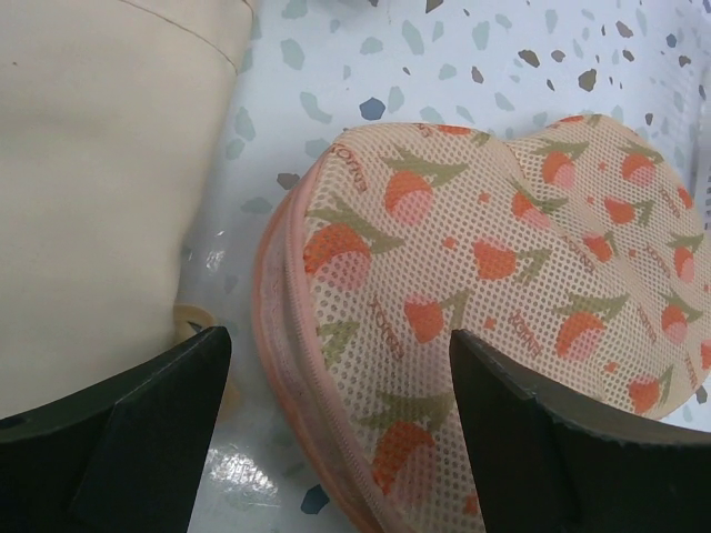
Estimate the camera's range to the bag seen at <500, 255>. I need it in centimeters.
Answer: Approximately 18.3 centimeters.
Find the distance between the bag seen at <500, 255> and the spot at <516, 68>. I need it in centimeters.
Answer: Approximately 16.5 centimeters.
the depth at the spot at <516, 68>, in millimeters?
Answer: Approximately 281 millimeters.
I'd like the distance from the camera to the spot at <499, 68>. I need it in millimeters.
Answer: Approximately 274 millimeters.
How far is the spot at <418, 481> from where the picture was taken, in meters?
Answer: Approximately 0.139 meters.
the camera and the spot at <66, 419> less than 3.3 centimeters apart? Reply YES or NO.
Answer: NO.
